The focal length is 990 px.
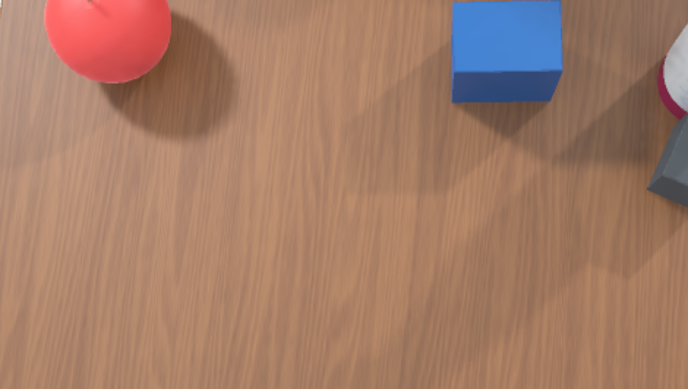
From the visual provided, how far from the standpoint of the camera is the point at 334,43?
0.526m

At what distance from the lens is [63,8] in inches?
19.03

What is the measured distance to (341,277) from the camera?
1.645 ft

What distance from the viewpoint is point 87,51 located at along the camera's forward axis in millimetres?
485

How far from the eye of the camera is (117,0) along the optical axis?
0.481m

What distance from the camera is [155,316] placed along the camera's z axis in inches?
19.91

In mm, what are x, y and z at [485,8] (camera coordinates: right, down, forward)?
(67, -88, 469)

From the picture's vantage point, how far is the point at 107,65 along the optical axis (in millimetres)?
490

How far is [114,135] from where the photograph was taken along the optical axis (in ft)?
1.727

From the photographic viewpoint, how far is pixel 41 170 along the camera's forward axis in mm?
526

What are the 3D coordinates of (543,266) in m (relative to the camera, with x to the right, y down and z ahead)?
(0.100, 0.036, 0.493)
